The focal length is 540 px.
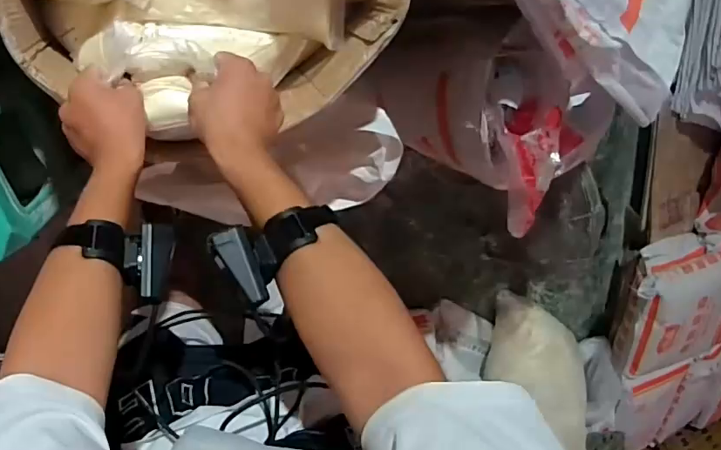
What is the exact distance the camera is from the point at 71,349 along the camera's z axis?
1.096 ft

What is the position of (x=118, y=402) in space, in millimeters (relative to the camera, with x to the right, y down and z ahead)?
(-284, 223, 583)

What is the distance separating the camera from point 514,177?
77.2 centimetres

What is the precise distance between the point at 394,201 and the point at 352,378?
3.717 ft

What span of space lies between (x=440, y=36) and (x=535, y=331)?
101.3cm

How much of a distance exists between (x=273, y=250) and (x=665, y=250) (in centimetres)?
169.2

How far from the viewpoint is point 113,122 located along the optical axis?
0.445 metres

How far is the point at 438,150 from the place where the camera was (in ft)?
3.143

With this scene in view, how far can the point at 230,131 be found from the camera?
46.4 centimetres

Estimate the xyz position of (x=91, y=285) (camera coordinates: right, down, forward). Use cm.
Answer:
(-20.4, 5.0, 37.6)

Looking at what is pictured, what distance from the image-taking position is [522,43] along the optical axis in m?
0.802

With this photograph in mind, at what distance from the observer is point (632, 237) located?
1799 millimetres

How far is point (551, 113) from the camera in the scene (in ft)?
2.484

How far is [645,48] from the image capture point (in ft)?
2.135

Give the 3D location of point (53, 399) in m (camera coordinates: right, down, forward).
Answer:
(-0.200, 0.123, 0.306)
